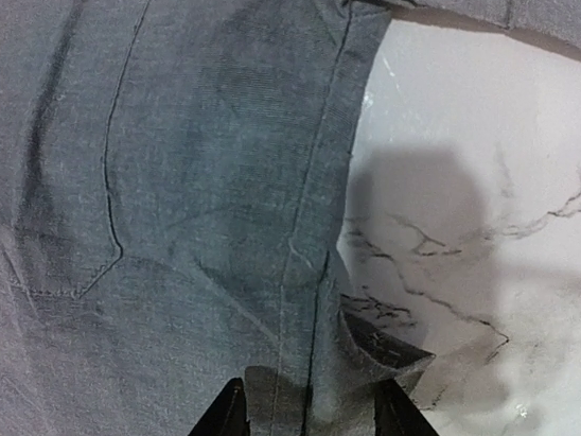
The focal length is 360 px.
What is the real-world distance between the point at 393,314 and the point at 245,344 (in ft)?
0.14

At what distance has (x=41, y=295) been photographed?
0.357 feet

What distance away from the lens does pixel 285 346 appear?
0.10 metres

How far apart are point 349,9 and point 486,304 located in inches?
3.62

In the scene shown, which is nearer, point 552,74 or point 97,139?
point 552,74

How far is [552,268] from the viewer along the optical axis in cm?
8.6

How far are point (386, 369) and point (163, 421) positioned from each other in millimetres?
78

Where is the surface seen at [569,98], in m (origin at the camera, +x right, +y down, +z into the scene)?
(0.080, -0.034, 0.078)

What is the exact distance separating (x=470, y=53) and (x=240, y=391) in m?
0.11

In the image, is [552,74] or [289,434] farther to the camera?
[289,434]

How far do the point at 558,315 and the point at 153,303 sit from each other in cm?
12.6

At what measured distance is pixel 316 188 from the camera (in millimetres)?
94

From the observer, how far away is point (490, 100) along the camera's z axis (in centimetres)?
8.4

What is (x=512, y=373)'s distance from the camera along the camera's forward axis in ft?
0.31

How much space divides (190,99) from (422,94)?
0.210 ft

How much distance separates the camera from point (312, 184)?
94mm

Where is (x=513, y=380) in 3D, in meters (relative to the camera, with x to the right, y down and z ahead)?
(0.071, 0.053, 0.093)

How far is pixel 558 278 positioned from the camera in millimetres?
86

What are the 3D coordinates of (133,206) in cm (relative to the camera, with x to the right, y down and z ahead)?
(-4.7, -0.3, 10.2)

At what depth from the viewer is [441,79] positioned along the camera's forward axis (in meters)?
0.09
